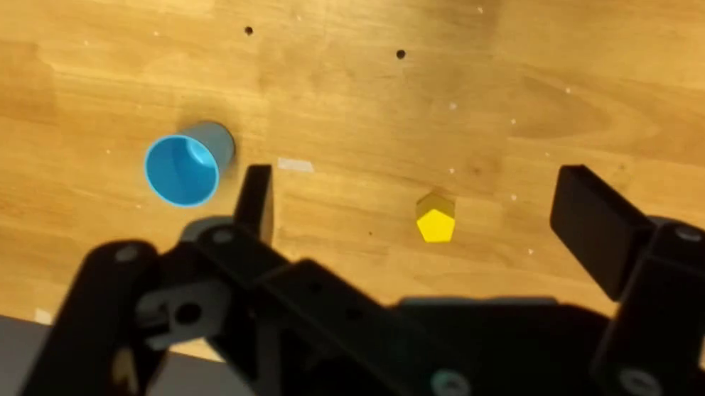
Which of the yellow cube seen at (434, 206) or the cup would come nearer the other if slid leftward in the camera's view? The yellow cube.
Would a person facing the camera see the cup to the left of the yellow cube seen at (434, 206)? No.
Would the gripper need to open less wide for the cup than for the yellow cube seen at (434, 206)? No.
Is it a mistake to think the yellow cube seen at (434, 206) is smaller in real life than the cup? No.
